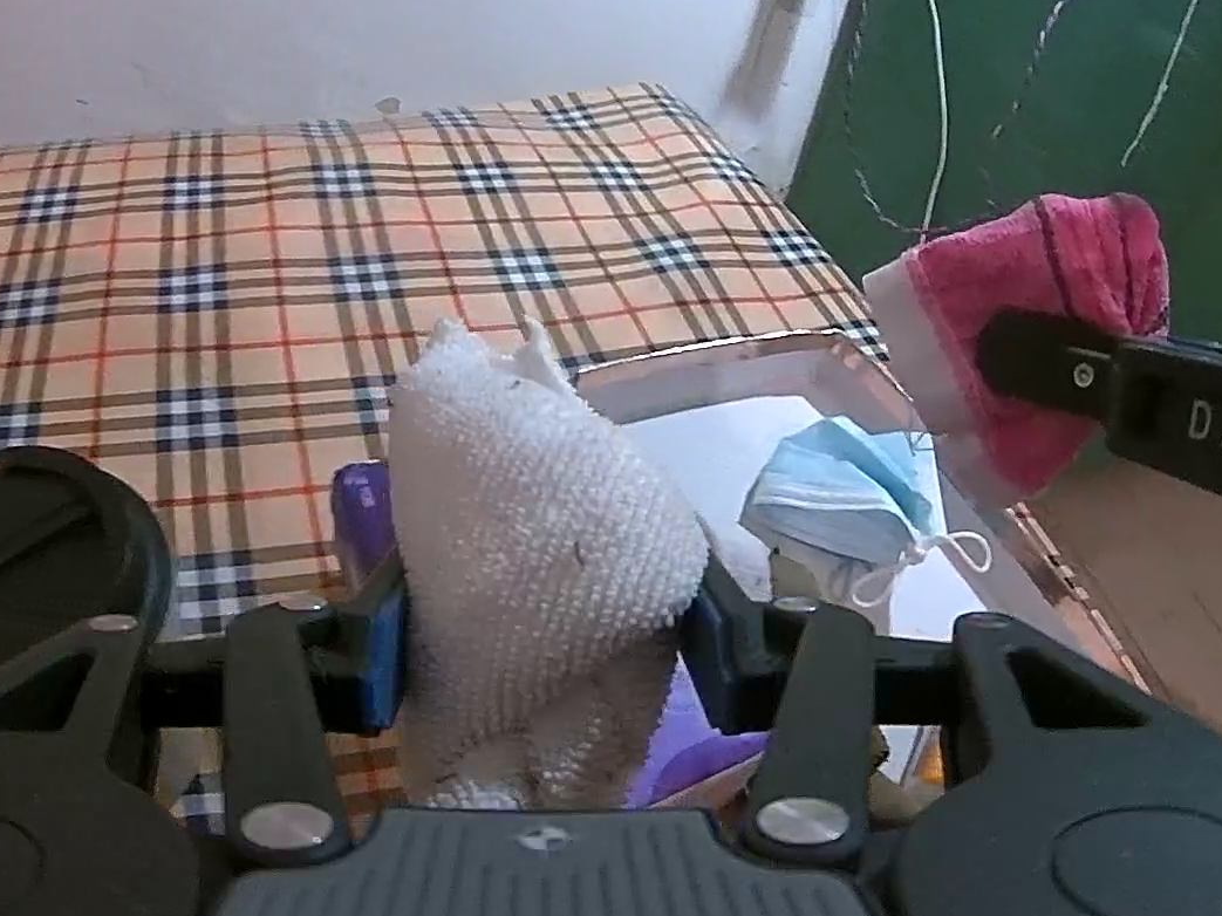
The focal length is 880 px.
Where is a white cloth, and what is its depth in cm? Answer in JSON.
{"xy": [555, 556], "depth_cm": 11.6}
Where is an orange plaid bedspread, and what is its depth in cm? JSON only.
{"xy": [198, 313], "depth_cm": 44.0}
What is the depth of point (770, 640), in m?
0.104
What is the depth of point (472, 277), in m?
0.507
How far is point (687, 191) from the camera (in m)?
0.613
